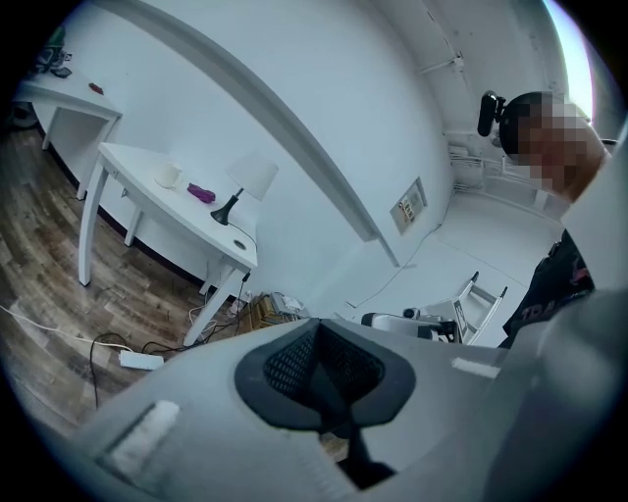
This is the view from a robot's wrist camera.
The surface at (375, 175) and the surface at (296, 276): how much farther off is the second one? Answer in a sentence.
The distance from the camera to the surface at (296, 276) exceeds that to the surface at (375, 175) by 25.6 cm.

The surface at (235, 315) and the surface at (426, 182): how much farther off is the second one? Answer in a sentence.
The distance from the camera to the surface at (426, 182) exceeds that to the surface at (235, 315) by 30.1 cm.

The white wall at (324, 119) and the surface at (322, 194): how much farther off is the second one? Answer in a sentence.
The distance from the camera to the surface at (322, 194) exceeds that to the white wall at (324, 119) by 34.4 cm.

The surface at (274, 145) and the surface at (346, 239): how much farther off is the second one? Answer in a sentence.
The distance from the camera to the surface at (346, 239) exceeds that to the surface at (274, 145) by 52.5 cm.

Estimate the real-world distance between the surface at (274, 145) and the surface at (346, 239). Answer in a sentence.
Measured in 3D, the distance from the surface at (274, 145) to the surface at (346, 239) is 99.2 cm.

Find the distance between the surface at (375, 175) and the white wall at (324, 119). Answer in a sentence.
The white wall at (324, 119) lies at a distance from the surface at (375, 175) of about 58.4 cm.

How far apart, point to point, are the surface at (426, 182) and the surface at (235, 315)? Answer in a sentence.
The distance separating the surface at (426, 182) and the surface at (235, 315) is roughly 232.8 cm.

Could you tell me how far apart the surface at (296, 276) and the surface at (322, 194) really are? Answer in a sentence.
The distance separating the surface at (296, 276) and the surface at (322, 194) is roughly 75.3 cm.

